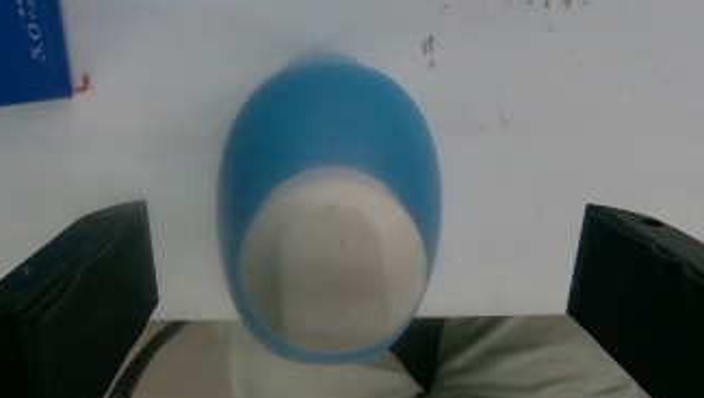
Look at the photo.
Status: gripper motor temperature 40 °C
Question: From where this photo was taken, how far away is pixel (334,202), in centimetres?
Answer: 7.6 centimetres

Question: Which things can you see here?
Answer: I can see a blue and whitish rounded object, part of a blue printed item, a white surface, two black gripper fingers, a dark cable and some pale fabric.

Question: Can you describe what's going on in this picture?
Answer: The camera looks down at a white surface with a rounded blue object, pale at its near end, standing between two black gripper fingers. Part of something blue with white print on it shows in a corner, and there are a few small marks on the surface. Beyond the surface's edge, some pale fabric and a dark cable can be seen.

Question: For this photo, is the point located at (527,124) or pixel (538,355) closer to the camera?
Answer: the point located at (527,124)

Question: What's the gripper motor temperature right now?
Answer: The gripper motor temperature is 40 °C.

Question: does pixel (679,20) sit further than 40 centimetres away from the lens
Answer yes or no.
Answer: no

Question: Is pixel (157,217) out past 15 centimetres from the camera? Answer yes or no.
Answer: yes

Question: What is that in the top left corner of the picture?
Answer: It's part of a blue, box-like item with white printing on it.

